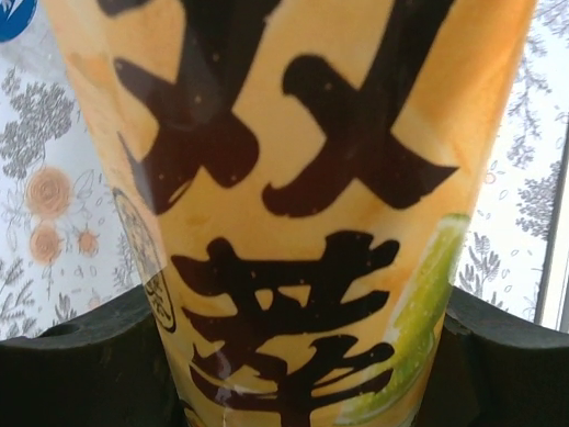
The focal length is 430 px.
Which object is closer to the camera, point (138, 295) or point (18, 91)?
point (138, 295)

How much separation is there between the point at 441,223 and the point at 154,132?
41 millimetres

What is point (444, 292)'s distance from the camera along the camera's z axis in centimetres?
7.4

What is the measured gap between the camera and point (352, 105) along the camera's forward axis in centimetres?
4.8

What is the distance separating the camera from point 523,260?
0.288 meters

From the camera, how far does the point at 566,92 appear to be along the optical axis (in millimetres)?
282

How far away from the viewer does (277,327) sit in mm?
65

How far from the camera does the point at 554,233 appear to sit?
0.285 meters

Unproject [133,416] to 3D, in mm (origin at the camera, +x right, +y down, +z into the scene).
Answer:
(-25, 34, 74)

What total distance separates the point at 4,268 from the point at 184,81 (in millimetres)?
389

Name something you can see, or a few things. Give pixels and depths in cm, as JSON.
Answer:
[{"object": "yellow-labelled bottle", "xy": [303, 183], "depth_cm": 5.3}]

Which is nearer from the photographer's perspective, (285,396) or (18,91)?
(285,396)

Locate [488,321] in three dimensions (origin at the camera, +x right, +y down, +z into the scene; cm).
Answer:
(3.9, 2.0, 8.1)

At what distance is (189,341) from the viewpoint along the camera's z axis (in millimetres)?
72

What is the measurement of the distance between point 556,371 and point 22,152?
404 mm

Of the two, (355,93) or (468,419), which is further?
(468,419)

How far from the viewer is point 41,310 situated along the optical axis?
0.356 m

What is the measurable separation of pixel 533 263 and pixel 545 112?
0.104m
